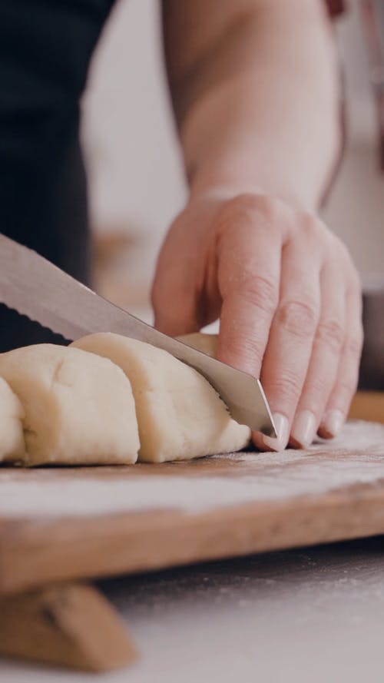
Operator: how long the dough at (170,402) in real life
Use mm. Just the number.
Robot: 68
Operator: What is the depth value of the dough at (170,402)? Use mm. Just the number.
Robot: 482
